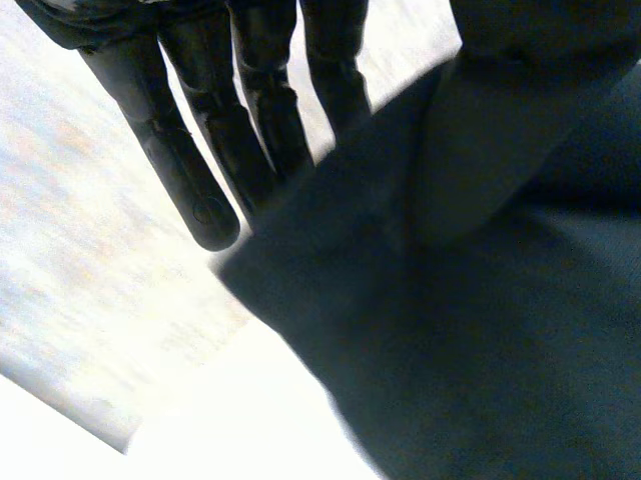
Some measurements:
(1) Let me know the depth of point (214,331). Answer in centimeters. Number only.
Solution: 68.0
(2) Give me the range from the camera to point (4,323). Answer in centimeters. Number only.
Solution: 56.8
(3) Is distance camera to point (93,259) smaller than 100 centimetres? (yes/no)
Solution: Yes
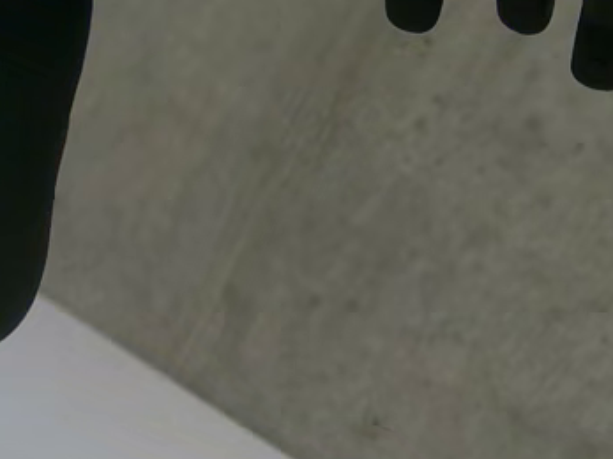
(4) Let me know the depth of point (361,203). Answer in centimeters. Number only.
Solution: 68.1
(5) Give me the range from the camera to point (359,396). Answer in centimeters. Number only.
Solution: 68.0
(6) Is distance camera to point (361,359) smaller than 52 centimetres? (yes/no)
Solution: No
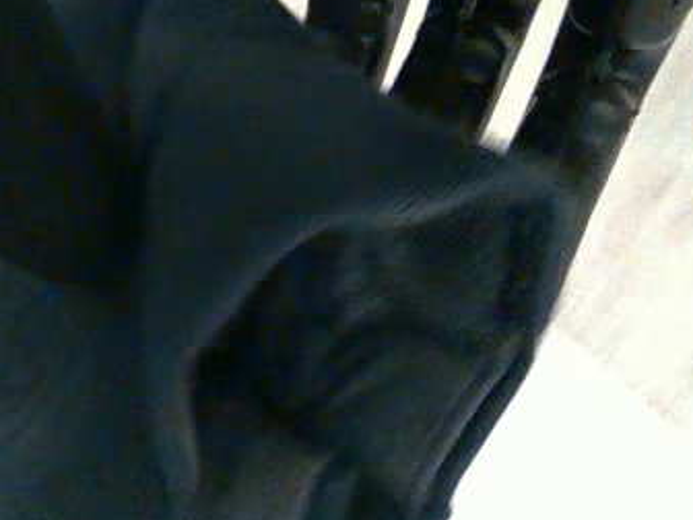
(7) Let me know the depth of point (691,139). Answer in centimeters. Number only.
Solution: 61.4
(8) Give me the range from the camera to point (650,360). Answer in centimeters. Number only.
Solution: 64.5
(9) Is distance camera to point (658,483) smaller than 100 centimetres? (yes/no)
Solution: Yes
